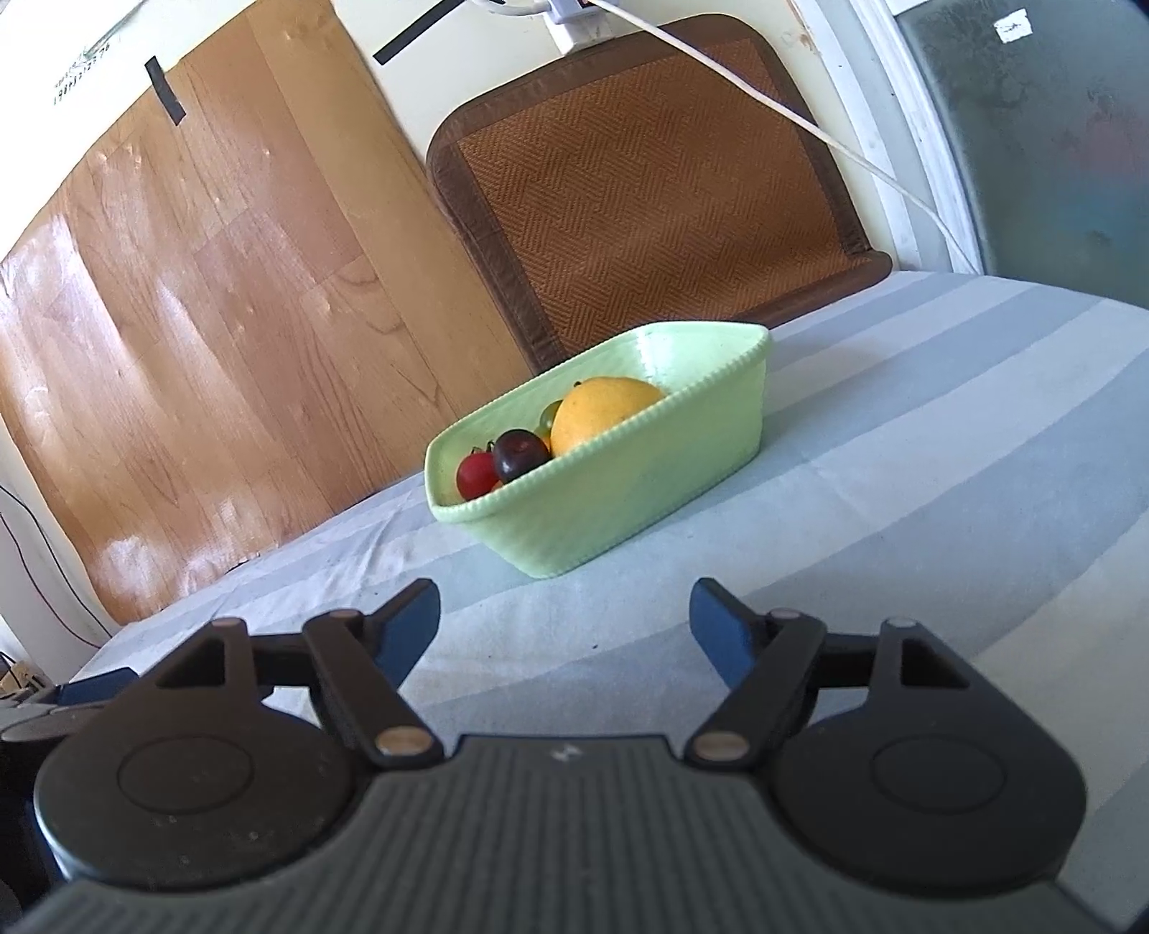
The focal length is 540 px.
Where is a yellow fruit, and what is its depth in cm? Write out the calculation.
Position in the image: (596, 403)
Edges: (550, 431), (641, 380)
Apparent span = √((641 - 550)² + (431 - 380)²) = 104 px
Physical span ≈ 4.5 cm
Depth = focal length · physical span / apparent span = 540 · 4.5 / 104 = 23.4 cm
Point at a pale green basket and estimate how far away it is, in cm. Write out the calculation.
Position in the image: (628, 478)
Edges: (461, 525), (766, 354)
Apparent span = √((766 - 461)² + (525 - 354)²) = 350 px
Physical span ≈ 14.4 cm
Depth = focal length · physical span / apparent span = 540 · 14.4 / 350 = 22.2 cm
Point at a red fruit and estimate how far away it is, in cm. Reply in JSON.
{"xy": [476, 478], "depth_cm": 27.6}
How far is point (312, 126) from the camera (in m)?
0.415
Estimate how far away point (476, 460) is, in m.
0.281
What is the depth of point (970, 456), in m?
0.163
